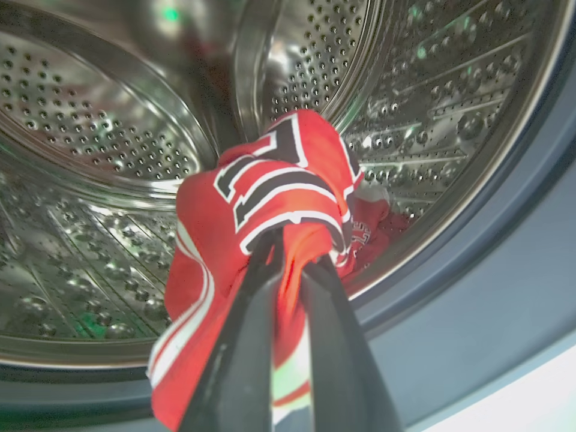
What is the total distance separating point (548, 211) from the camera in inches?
5.88

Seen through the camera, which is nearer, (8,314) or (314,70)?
(8,314)

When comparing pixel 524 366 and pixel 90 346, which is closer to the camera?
pixel 524 366

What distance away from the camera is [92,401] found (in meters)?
0.17

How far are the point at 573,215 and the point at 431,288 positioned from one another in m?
0.10

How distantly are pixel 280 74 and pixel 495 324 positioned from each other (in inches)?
14.42

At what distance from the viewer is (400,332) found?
0.676 ft

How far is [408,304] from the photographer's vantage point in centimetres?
21.3

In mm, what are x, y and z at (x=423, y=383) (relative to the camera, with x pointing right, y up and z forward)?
(83, -103, 179)

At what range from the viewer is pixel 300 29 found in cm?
36.9

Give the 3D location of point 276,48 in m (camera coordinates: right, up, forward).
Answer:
(-0.015, 0.215, 0.375)

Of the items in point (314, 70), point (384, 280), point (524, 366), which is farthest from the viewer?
point (314, 70)

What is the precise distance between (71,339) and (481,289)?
0.26 m

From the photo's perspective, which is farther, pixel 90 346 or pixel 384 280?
pixel 384 280

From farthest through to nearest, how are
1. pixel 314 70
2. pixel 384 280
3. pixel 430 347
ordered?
pixel 314 70 > pixel 384 280 > pixel 430 347

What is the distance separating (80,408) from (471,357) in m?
0.22

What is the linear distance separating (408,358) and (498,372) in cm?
5.2

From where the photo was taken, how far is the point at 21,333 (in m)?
0.17

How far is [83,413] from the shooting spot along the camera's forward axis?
15.9cm

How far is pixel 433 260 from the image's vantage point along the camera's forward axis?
0.707ft

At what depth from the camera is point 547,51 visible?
141 mm

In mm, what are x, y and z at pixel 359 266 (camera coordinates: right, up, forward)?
(64, -45, 266)

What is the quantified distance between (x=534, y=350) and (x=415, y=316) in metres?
0.07
